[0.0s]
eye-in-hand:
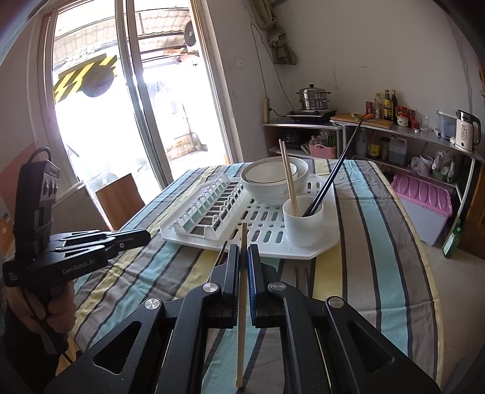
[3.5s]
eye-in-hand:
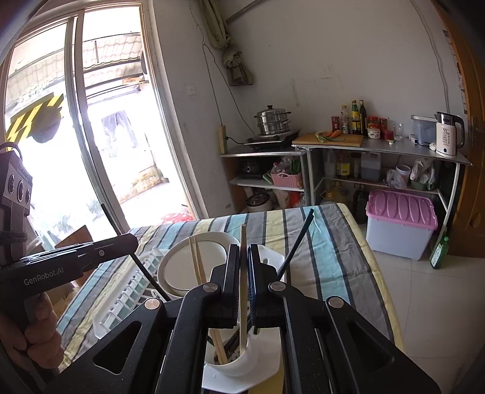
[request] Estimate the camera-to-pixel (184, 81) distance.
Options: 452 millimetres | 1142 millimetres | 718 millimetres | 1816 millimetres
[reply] 1142 millimetres
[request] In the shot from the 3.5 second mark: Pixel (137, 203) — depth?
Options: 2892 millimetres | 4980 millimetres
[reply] 2892 millimetres
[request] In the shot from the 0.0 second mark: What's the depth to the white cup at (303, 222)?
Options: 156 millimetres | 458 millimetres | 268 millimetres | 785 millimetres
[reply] 268 millimetres
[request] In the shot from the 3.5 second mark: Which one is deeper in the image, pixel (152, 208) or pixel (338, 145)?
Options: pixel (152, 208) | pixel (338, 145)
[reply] pixel (152, 208)
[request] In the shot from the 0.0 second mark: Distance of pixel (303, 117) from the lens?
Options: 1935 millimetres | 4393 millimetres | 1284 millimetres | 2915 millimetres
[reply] 1284 millimetres
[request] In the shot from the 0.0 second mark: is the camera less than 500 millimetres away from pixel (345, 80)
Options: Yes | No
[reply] No
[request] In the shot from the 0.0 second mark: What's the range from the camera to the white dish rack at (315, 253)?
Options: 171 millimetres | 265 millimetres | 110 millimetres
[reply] 265 millimetres
